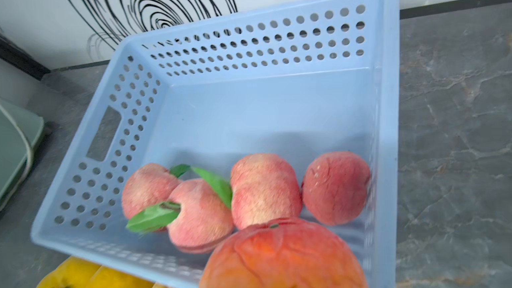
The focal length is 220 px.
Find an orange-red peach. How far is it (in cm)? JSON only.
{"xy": [266, 199], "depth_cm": 17.8}
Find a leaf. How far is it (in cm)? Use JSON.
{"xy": [157, 215], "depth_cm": 20.1}
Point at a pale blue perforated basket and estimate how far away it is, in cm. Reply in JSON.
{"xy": [279, 79], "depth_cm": 29.8}
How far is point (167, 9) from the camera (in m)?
0.38
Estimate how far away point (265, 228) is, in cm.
7.8
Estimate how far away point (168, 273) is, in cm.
17.0
